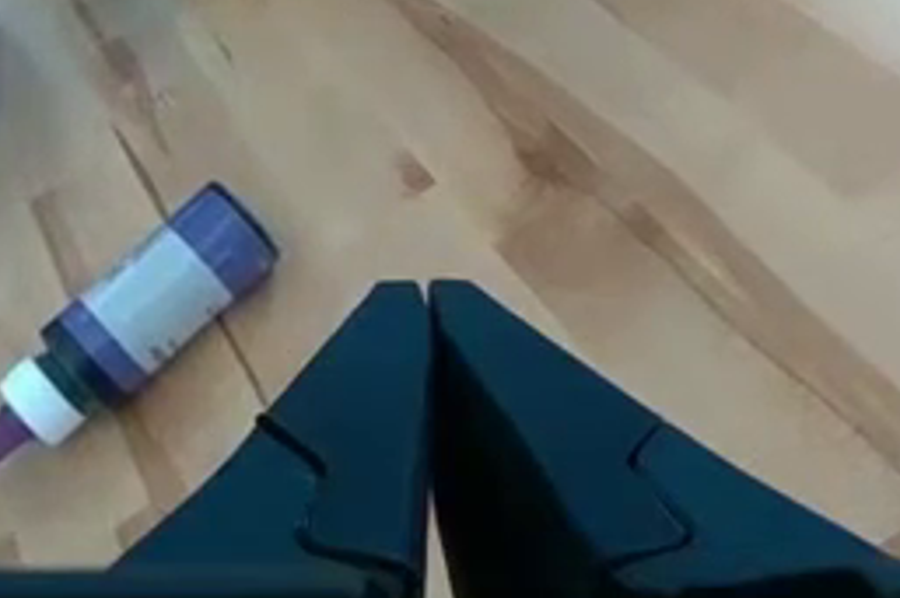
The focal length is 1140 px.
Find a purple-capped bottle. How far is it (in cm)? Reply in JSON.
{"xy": [197, 264], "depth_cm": 36.1}
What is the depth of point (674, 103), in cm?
37.3
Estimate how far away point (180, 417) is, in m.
0.361
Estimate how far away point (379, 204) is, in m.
0.389
